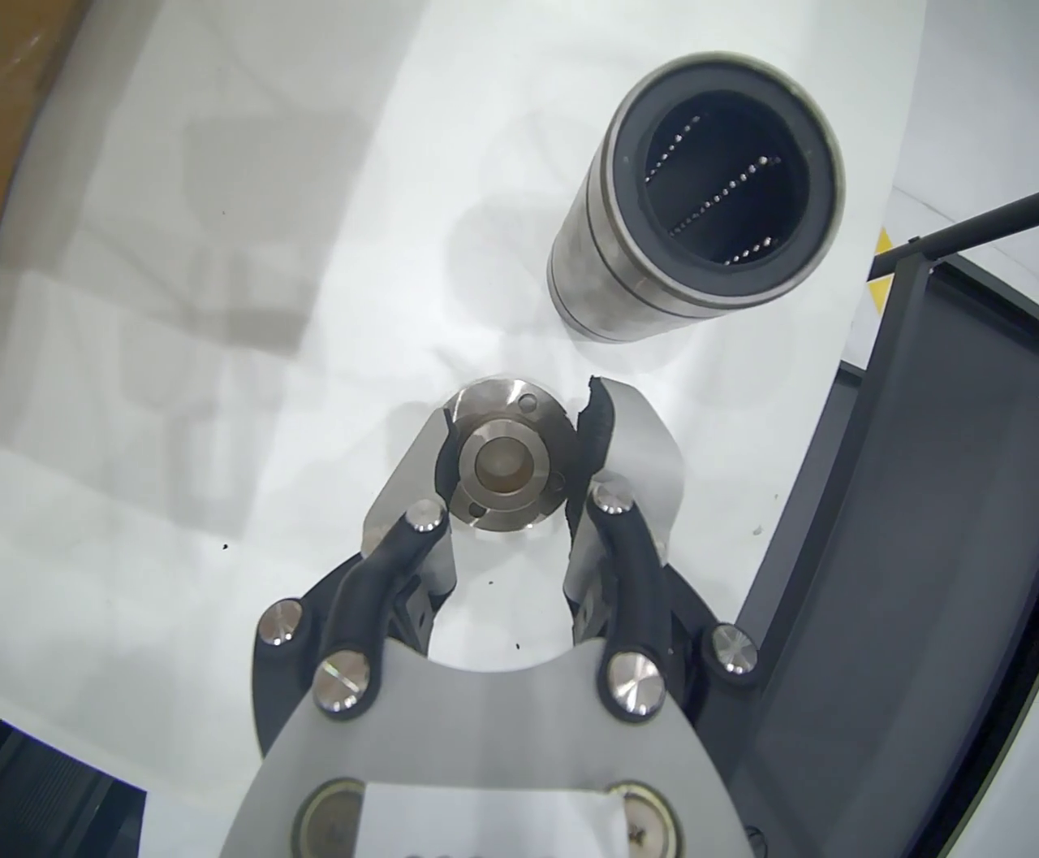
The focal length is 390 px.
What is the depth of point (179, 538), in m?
0.147
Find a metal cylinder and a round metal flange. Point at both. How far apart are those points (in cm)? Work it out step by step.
Metal cylinder: pixel (709, 201), depth ≈ 10.1 cm
Round metal flange: pixel (517, 439), depth ≈ 12.8 cm
Gap in the image plane ≈ 8.5 cm
Depth gap = 12.8 - 10.1 = 2.7 cm
Total distance = √(gap in the image plane² + depth gap²) = √(8.5² + 2.7²) = 8.9 cm
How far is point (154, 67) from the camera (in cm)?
13.0
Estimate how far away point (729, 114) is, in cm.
7.7
